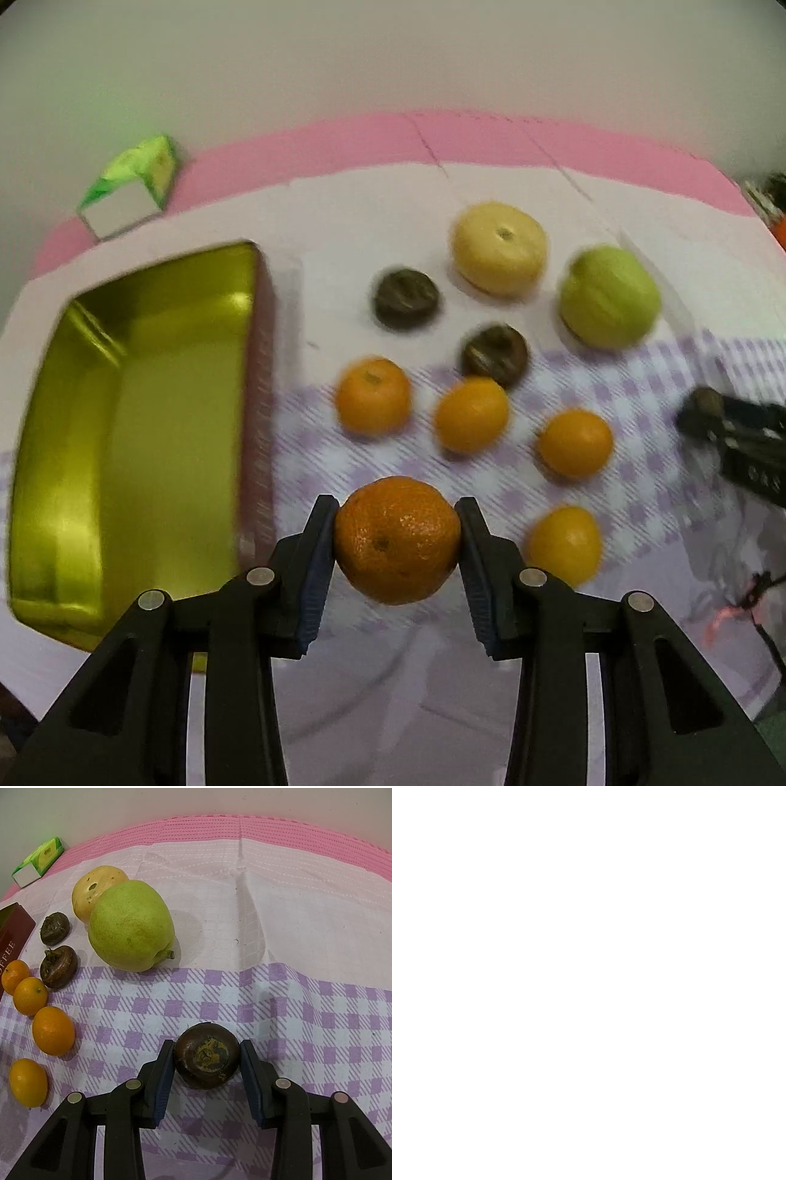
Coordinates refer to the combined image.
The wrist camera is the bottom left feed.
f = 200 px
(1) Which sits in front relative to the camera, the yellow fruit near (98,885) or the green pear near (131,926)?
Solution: The green pear
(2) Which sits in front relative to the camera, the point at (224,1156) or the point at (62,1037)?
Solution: The point at (224,1156)
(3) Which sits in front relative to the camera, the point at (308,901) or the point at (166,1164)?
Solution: The point at (166,1164)
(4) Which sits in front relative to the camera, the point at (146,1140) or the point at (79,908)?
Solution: The point at (146,1140)
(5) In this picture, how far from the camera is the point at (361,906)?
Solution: 17.3 cm
